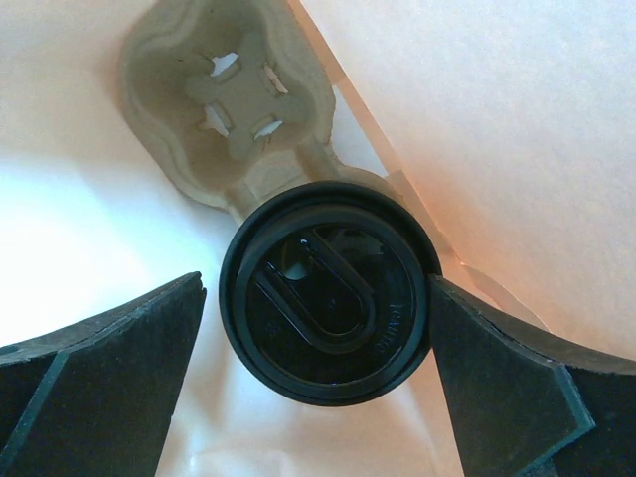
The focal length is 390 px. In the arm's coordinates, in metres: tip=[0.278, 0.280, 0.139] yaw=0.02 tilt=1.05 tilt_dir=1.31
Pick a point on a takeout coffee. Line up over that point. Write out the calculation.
Takeout coffee: at (328, 291)
Where the gripper would land: (311, 284)
Error right in the image ≈ 0.007 m
Error up in the image ≈ -0.003 m
Image right, in the arm's axes = (cos(yaw), sin(yaw)) = (cos(0.02), sin(0.02)) = (1.000, 0.020)
Image up, in the arm's axes = (-sin(yaw), cos(yaw)) = (-0.020, 1.000)
Move = error right · image right + error up · image up = 0.007 · (1.000, 0.020) + (-0.003) · (-0.020, 1.000) = (0.007, -0.003) m
Goal = tip + move = (0.278, 0.280) + (0.007, -0.003) = (0.285, 0.277) m
Distance to move = √(0.007² + (-0.003)²) = 0.008 m
Already lined up (within 0.02 m)? 0.008 < 0.02, so yes
